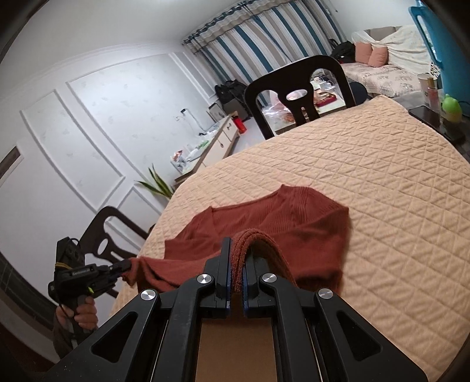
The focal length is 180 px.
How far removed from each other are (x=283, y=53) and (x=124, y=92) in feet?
10.222

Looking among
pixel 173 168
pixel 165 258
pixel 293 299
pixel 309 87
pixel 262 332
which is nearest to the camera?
pixel 293 299

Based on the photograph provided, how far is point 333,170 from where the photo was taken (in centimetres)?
28.9

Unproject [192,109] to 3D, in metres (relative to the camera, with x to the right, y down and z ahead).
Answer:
(-0.665, -1.405, 2.635)

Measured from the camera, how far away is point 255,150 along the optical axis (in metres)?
0.533

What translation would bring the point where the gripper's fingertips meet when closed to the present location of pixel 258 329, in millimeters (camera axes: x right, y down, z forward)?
(28, 118, 41)

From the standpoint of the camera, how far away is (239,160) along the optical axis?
54.2 centimetres

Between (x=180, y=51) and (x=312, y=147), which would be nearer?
(x=312, y=147)

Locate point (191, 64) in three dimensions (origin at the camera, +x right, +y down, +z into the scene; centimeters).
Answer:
(-88.6, -275.8, 295.0)

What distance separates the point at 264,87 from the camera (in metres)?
0.559

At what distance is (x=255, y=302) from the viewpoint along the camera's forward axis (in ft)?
0.234

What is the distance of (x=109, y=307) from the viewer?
995 millimetres

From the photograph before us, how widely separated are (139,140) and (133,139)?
87 millimetres

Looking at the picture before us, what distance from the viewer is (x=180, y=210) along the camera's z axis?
1.780ft

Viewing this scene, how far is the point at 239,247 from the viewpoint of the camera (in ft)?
0.337

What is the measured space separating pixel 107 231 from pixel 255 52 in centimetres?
399.6

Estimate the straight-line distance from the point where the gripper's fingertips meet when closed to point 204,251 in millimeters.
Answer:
204

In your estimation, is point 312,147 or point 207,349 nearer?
point 207,349

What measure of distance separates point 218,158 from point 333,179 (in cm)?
209.1

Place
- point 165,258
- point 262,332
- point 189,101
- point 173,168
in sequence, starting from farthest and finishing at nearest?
point 189,101 → point 173,168 → point 165,258 → point 262,332

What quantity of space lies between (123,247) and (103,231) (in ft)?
2.507

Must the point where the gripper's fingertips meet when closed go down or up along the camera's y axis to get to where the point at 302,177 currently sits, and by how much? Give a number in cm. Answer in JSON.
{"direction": "up", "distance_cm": 7.6}

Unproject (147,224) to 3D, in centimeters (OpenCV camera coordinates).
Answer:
(-81.9, 26.6, 157.3)

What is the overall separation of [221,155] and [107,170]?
142.2 centimetres

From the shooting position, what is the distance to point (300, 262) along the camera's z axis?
186mm

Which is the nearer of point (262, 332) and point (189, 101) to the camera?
point (262, 332)

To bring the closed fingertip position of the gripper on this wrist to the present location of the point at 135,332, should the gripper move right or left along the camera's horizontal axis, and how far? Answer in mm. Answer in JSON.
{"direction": "left", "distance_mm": 38}
